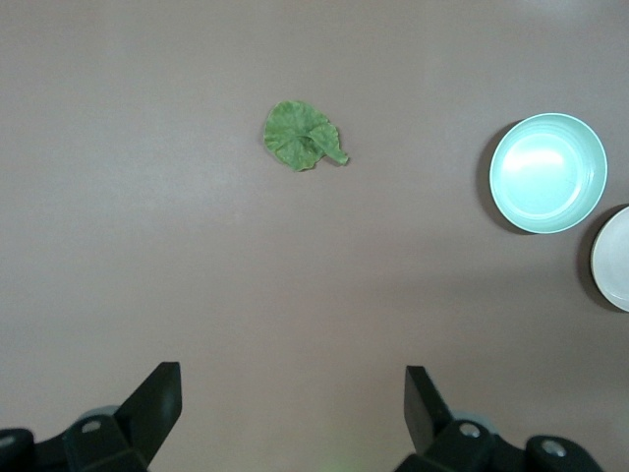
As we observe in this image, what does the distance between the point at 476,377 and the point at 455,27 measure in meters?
0.61

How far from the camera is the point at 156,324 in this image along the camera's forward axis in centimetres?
67.1

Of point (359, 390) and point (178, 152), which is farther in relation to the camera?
point (359, 390)

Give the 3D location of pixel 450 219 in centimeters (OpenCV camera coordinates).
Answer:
(23.1, -3.5, 66.0)

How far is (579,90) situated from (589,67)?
0.04m

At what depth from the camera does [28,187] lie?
64.1cm

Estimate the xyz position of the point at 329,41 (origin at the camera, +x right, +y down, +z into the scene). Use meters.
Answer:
(0.020, -0.327, 0.625)

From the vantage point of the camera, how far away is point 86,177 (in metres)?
0.64

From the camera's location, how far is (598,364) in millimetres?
693

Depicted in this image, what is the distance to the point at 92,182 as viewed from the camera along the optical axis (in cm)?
64.2

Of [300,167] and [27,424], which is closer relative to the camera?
[300,167]

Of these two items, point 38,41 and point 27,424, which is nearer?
point 38,41

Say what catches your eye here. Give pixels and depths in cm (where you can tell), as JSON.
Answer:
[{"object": "crinkled green lettuce", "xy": [302, 136], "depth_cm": 63.5}, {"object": "beige-pink plate", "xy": [615, 257]}, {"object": "pale mint-green plate", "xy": [547, 173], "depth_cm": 64.8}]

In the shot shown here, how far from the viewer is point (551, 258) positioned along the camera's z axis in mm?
670

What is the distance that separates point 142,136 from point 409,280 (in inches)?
20.44

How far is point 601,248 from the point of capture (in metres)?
0.66

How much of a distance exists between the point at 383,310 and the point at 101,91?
1.983 ft

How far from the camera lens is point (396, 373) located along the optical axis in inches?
27.07
